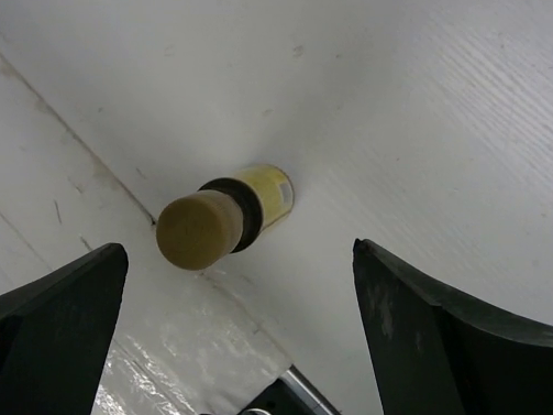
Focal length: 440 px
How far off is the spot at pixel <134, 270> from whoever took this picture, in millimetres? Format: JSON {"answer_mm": 330}
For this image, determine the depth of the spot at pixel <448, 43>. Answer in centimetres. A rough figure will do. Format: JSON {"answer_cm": 28}
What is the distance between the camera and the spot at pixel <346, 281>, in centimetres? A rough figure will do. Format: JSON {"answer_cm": 31}
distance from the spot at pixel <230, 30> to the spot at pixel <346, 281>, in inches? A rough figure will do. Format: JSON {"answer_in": 8}
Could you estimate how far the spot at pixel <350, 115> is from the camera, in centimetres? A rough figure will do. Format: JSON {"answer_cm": 29}
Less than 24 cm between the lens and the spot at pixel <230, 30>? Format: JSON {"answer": false}
